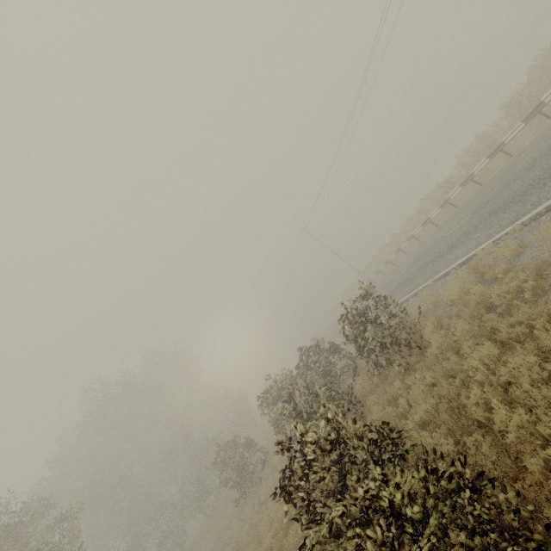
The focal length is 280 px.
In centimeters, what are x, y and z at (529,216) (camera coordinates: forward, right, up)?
(818, 755, 175)

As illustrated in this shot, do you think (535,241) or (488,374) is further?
(535,241)

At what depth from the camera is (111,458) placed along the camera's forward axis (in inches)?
995

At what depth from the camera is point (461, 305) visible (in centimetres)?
849

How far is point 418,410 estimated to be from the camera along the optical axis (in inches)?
252

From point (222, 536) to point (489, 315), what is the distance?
64.8ft

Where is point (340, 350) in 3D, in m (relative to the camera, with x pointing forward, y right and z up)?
(14.35, 3.39, -3.92)

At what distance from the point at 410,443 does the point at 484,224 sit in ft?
30.0

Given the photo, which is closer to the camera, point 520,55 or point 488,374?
point 488,374

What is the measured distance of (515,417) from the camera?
4133 millimetres

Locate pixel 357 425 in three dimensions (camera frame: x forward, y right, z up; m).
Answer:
(9.19, 2.74, -5.01)

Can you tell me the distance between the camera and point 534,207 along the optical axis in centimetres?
824

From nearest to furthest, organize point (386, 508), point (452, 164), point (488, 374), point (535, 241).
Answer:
1. point (386, 508)
2. point (488, 374)
3. point (535, 241)
4. point (452, 164)

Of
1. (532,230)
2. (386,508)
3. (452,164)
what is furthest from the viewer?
(452,164)

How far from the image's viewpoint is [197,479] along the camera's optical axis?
25109 millimetres

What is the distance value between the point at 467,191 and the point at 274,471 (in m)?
21.6

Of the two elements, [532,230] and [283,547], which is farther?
[283,547]

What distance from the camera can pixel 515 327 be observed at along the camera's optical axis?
612 centimetres
